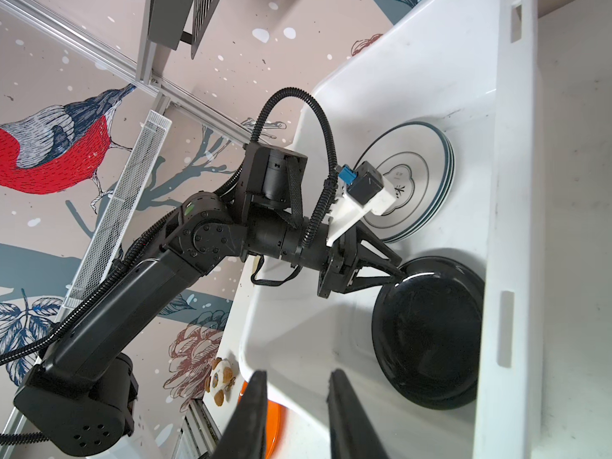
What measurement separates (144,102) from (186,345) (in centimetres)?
63.6

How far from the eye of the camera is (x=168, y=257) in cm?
29.6

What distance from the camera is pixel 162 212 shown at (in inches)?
30.21

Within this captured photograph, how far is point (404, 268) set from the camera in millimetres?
371

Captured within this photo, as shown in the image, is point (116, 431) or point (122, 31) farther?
point (122, 31)

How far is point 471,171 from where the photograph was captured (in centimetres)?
35.8

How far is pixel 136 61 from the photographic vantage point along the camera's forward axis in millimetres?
696

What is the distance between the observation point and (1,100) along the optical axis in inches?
23.03

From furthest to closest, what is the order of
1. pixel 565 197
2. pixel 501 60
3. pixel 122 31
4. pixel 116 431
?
pixel 122 31 → pixel 116 431 → pixel 565 197 → pixel 501 60

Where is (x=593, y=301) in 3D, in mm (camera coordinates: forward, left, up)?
(242, -236, -55)

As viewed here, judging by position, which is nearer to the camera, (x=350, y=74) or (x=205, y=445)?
(x=350, y=74)

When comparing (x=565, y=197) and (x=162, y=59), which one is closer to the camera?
(x=565, y=197)

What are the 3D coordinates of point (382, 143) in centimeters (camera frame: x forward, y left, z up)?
(47.0, -12.7, 13.4)

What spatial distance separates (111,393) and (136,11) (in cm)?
64.5

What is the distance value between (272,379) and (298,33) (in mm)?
523

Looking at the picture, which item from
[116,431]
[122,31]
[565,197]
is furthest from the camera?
[122,31]

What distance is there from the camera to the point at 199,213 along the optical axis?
0.298m

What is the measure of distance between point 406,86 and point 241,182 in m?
0.269

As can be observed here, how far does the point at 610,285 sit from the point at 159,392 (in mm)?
903

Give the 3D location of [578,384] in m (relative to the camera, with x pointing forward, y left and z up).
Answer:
(0.234, -0.215, -0.114)

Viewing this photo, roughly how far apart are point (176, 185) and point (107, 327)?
1.810ft

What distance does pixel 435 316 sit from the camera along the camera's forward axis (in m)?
0.330

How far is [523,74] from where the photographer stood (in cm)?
19.4
